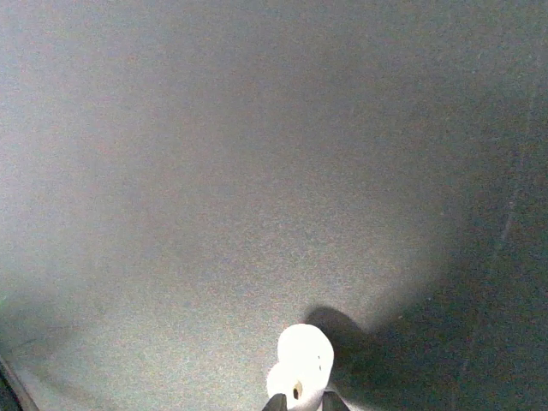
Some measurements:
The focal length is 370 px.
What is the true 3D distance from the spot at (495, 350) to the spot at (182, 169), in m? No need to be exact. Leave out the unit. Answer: 0.12
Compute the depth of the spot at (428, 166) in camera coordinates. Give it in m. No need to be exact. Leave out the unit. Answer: 0.10
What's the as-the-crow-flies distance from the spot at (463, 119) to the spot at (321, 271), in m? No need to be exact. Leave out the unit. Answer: 0.06
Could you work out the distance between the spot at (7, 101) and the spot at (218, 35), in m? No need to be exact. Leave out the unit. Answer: 0.19
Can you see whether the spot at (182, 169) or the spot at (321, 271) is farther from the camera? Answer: spot at (182, 169)
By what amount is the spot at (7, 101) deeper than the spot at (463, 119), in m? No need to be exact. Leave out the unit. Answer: 0.16
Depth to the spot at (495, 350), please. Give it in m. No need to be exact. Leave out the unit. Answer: 0.09
